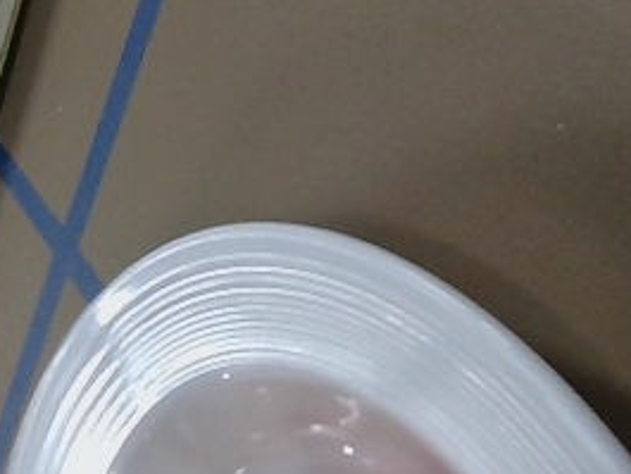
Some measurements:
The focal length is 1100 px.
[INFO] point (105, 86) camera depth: 32.0 centimeters.
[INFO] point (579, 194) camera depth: 20.3 centimeters.
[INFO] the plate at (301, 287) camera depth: 21.3 centimeters.
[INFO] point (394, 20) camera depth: 23.4 centimeters.
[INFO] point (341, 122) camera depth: 24.8 centimeters.
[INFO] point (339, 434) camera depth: 22.3 centimeters.
